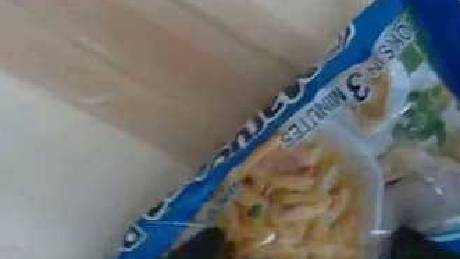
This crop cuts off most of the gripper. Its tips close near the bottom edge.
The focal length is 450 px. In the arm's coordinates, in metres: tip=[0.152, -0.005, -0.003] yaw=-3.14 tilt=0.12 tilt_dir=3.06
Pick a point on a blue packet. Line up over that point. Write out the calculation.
Blue packet: at (370, 219)
Where the gripper would land: (308, 248)
Error right in the image ≈ 0.010 m
Error up in the image ≈ 0.013 m
Image right, in the arm's axes = (cos(yaw), sin(yaw)) = (cos(-3.14), sin(-3.14)) = (-1.000, -0.002)
Image up, in the arm's axes = (-sin(yaw), cos(yaw)) = (0.002, -1.000)
Move = error right × image right + error up × image up = 0.010 × (-1.000, -0.002) + 0.013 × (0.002, -1.000) = (-0.010, -0.013) m
New position = tip + move = (0.152, -0.005) + (-0.010, -0.013) = (0.142, -0.018) m
Distance to move = √((-0.010)² + (-0.013)²) = 0.016 m
Lined up already (within 0.02 m)? 0.016 < 0.02, so yes
